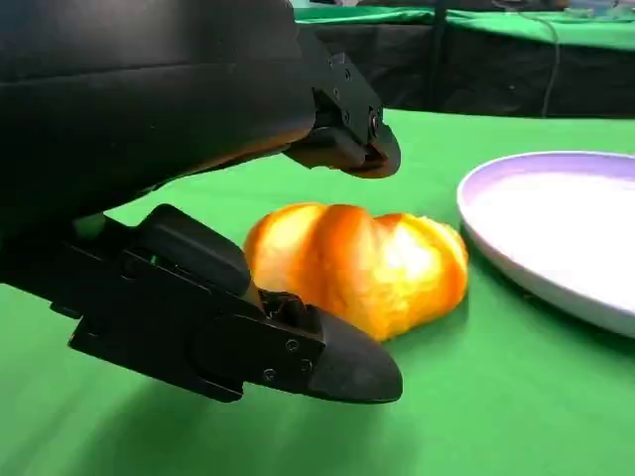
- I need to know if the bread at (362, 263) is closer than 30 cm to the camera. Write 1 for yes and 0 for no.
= 1
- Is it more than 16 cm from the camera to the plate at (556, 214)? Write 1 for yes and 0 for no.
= 1
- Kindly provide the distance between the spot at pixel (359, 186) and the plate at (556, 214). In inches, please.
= 5.5
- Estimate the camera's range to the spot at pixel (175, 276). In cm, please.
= 7.9
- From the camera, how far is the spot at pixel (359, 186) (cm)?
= 31.6
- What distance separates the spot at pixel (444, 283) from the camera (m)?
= 0.159
